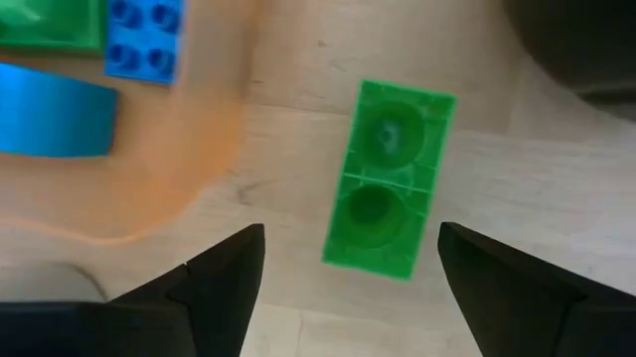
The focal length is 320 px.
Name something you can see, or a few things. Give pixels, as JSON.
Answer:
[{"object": "green brick", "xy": [390, 177]}]

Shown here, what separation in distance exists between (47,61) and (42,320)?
0.560ft

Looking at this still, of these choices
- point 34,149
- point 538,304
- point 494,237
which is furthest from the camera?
point 494,237

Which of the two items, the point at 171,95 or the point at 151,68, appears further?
the point at 171,95

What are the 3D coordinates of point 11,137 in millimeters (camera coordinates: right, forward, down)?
(-111, 115, -16)

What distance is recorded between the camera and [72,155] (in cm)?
13.0

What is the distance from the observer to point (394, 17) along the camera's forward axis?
0.136m

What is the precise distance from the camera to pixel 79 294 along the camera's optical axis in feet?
0.539

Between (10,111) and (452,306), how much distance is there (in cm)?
19.4

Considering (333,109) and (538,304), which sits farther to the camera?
(333,109)

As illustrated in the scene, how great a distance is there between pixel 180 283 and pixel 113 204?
12.0 centimetres

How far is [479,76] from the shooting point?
13.5cm

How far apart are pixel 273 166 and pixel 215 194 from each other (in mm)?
32

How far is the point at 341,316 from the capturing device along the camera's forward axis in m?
0.153

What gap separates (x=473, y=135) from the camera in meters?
0.138

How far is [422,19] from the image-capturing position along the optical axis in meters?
0.135

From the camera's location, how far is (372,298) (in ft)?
0.495

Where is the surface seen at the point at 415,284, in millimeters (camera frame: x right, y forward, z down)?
(45, 148, 48)
